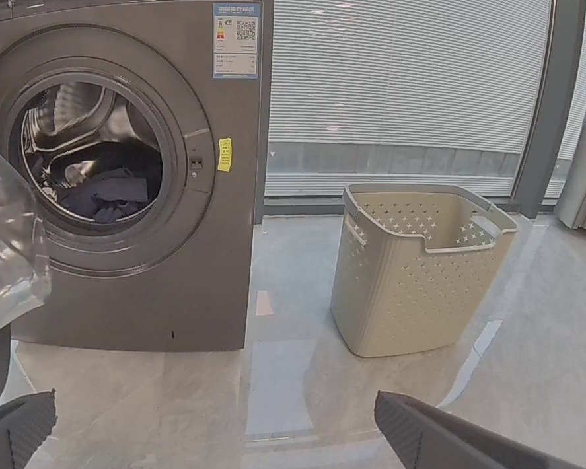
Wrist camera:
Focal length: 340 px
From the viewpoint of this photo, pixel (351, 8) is 110.0cm away.
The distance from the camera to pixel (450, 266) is 70.7cm.
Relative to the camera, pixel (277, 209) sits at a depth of 139.0cm.
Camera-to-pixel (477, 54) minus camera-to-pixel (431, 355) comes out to 47.8cm.
